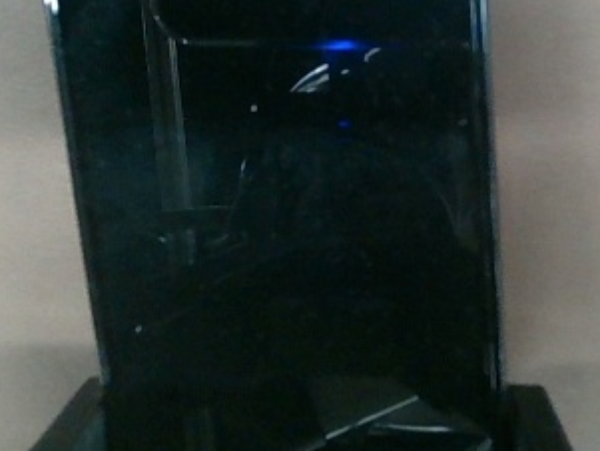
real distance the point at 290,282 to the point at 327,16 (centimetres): 4.4
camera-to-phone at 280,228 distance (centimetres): 12.6
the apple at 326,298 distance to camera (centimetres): not in this picture
